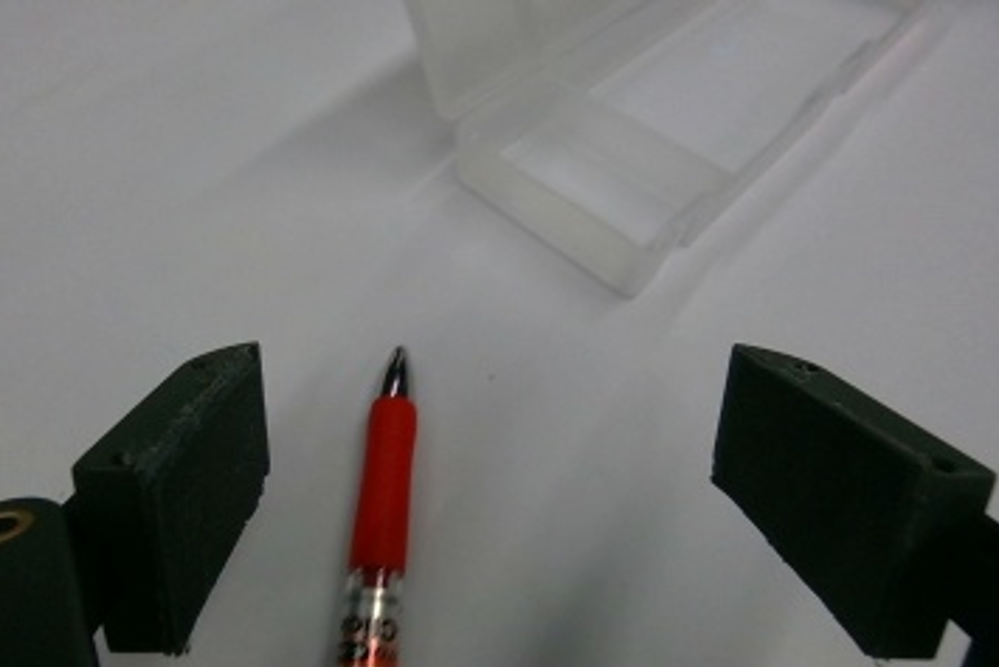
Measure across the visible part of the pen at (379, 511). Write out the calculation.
Actual size ≈ 1.1 cm
Opposite edges: (357, 509), (407, 515)
Size in the image = √((407 - 357)² + (515 - 509)²) = 50 px
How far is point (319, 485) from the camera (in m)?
0.145
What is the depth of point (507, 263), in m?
0.182
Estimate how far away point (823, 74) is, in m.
0.234
